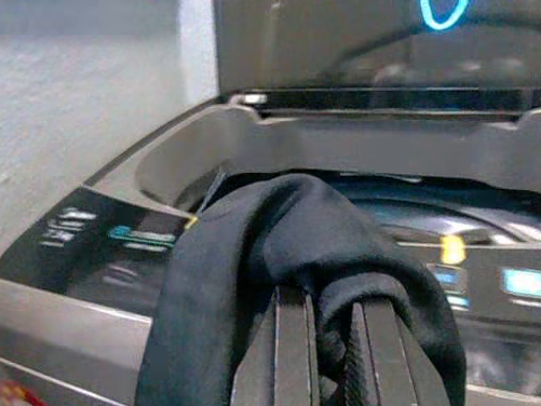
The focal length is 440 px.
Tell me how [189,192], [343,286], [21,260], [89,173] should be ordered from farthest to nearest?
[189,192], [89,173], [21,260], [343,286]

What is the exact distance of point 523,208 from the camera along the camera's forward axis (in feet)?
1.680

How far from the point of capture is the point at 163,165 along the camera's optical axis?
0.480 metres

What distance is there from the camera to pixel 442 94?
51.3 centimetres

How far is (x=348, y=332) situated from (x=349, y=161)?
51.3 centimetres

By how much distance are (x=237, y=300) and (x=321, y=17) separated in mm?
524

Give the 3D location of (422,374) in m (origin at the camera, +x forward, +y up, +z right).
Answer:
(0.071, -0.028, 0.025)

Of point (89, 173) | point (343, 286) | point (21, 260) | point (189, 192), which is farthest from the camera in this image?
point (189, 192)

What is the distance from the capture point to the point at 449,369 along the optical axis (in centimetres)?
9.9

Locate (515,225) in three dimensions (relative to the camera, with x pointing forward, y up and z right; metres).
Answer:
(0.516, -0.027, 0.290)

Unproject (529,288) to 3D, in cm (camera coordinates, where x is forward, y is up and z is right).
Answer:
(22.6, -4.5, 13.6)

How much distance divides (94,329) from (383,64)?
1.478 ft

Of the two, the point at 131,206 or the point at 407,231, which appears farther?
the point at 407,231

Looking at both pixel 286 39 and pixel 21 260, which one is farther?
pixel 286 39

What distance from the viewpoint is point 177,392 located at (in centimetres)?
10.3

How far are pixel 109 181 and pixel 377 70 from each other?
351 mm

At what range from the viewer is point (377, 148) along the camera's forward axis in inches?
22.12

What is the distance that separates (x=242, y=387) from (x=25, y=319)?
27.9 centimetres

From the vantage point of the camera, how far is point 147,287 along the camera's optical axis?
269mm

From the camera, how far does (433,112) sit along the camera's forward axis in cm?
52.0

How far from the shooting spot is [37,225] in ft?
1.146

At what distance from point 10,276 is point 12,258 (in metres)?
0.018
